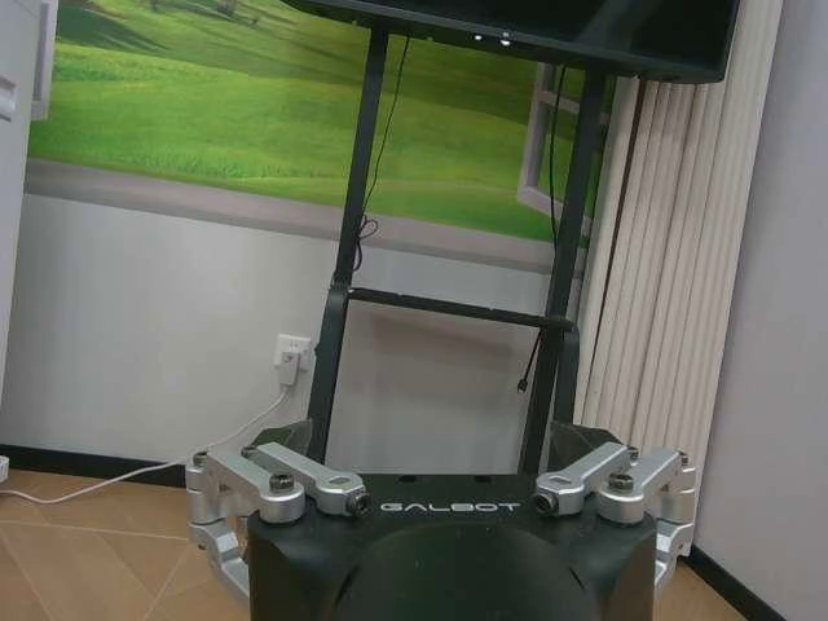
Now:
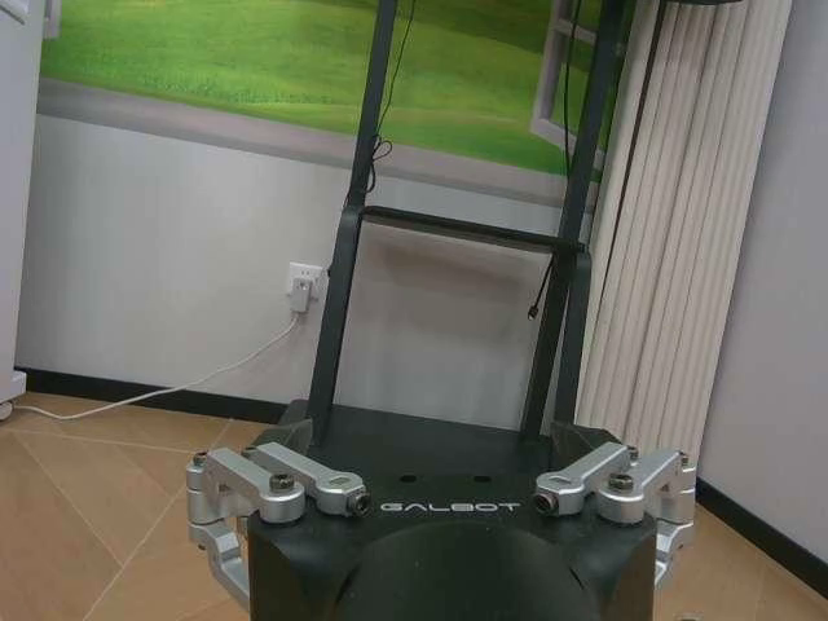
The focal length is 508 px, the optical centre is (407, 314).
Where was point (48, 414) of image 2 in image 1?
[31, 499]
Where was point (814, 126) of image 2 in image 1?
[796, 197]
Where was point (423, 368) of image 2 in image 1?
[415, 436]
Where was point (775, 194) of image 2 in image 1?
[762, 262]
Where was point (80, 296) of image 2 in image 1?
[68, 372]
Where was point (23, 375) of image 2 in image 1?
[7, 460]
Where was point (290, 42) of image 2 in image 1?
[277, 118]
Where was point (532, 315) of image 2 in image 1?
[521, 387]
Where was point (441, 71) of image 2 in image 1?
[427, 143]
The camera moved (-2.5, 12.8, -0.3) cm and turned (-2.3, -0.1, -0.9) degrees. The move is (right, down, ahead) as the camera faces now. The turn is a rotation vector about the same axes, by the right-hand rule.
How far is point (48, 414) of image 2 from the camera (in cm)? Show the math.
Match in image 1: (31, 499)
Lens distortion: small
With the camera's turn undone = (31, 499) rotated by (2.3, 0.1, 0.9) degrees = (35, 470)
Shift in y = 470 - 414 = 56 px
Pixels from centre = 470 - 314 = 156 px
Depth = (focal length * move down - pixels from centre * move ahead) / shift = (508 * 12.8 - 156 * (-0.3)) / 56 = (6502.4 - (-46.8)) / 56 = 6549.2 / 56 = 117.0 cm
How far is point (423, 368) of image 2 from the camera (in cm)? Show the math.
Match in image 1: (415, 436)
Lens distortion: small
With the camera's turn undone = (415, 436) rotated by (2.3, 0.1, 0.9) degrees = (414, 415)
Shift in y = 415 - 368 = 47 px
Pixels from centre = 415 - 314 = 101 px
Depth = (focal length * move down - pixels from centre * move ahead) / shift = (508 * 12.8 - 101 * (-0.3)) / 47 = (6502.4 - (-30.3)) / 47 = 6532.7 / 47 = 139.0 cm
